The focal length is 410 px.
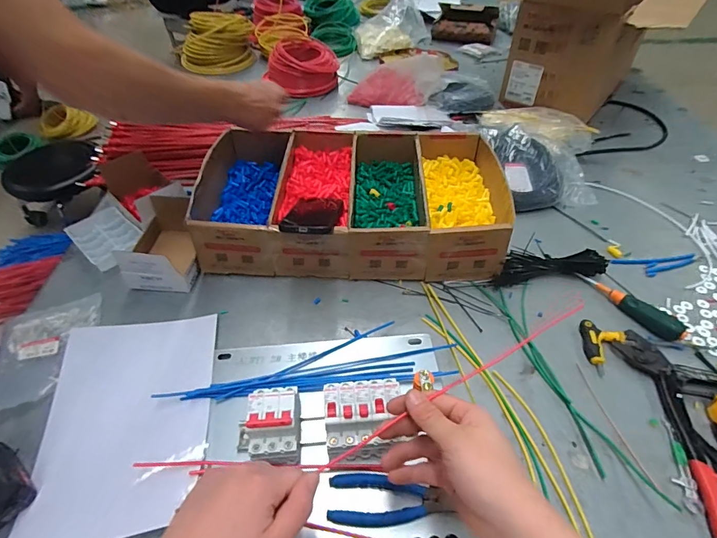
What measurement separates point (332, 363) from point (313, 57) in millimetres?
1063

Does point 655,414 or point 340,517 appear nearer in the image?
point 340,517

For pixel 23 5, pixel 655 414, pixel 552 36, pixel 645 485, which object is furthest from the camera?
pixel 552 36

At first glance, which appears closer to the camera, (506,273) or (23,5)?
(23,5)

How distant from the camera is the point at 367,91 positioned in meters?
1.19

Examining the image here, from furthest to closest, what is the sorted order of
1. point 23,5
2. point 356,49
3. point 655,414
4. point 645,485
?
point 356,49, point 655,414, point 645,485, point 23,5

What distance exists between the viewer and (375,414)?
1.476 feet

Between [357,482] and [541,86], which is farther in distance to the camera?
[541,86]

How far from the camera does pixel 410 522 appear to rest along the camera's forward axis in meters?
0.44

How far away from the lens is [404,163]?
86.2 cm

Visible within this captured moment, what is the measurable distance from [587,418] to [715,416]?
15.7 cm

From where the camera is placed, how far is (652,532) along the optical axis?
1.473ft

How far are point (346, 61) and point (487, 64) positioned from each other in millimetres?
491

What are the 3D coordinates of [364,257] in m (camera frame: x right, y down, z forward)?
(0.009, -0.018, 0.661)

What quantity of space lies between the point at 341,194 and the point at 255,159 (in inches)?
9.70

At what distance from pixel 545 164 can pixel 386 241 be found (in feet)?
1.48

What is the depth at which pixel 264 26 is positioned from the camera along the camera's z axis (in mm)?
1429

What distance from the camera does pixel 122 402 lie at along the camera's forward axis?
52.9 cm

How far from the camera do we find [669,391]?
556 millimetres

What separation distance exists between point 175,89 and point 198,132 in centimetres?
41.1

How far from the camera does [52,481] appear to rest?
18.44 inches

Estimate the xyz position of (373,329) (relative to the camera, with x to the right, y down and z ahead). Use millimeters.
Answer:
(23, 93, 627)

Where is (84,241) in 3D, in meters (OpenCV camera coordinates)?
(-0.497, -0.049, 0.729)
